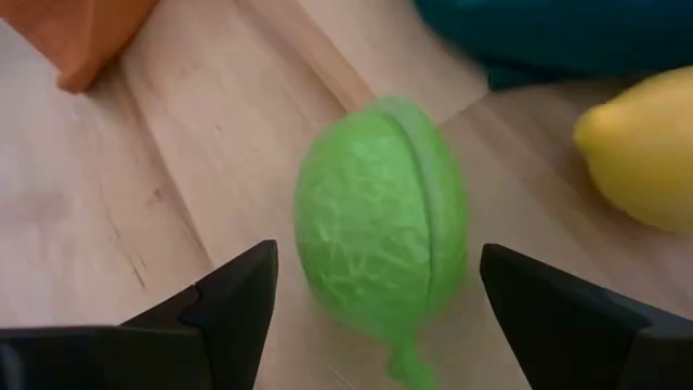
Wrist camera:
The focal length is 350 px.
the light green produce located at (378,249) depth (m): 0.090
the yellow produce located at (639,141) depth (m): 0.087
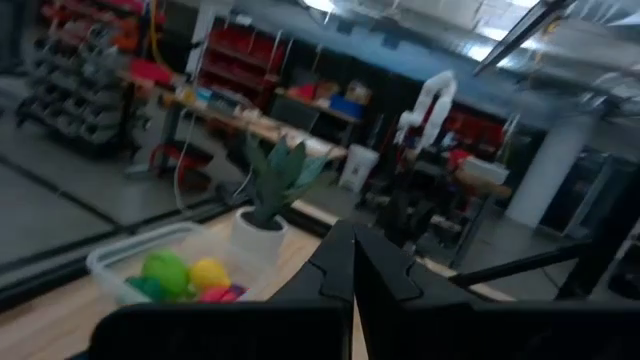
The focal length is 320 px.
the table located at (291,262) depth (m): 0.636
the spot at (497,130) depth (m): 3.526
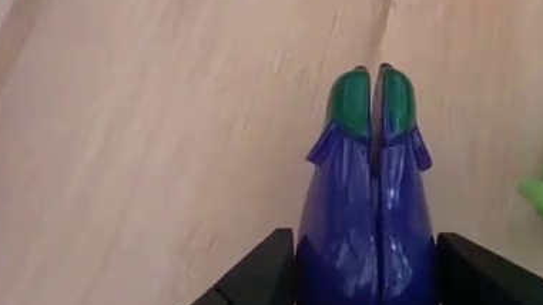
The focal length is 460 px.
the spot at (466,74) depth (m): 0.141
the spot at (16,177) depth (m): 0.155
